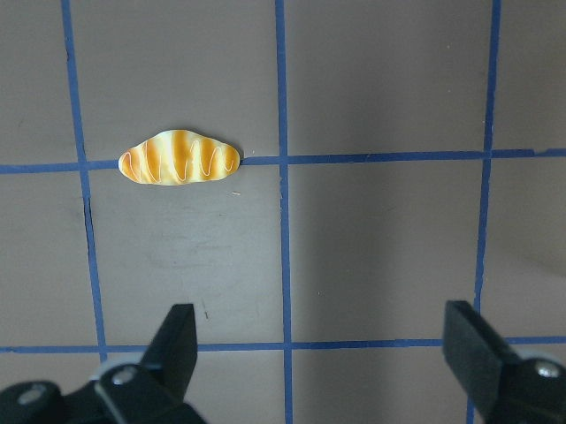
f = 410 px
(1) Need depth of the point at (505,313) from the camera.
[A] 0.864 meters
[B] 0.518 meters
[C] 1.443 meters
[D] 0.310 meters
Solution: B
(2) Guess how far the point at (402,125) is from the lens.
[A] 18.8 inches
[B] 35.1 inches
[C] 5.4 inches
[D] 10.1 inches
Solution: A
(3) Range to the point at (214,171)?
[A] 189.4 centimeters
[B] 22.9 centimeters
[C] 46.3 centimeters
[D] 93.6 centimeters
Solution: C
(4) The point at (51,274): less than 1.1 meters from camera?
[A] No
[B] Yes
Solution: B
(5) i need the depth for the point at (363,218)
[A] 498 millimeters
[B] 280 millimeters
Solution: A
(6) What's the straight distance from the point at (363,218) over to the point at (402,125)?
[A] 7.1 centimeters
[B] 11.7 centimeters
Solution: B
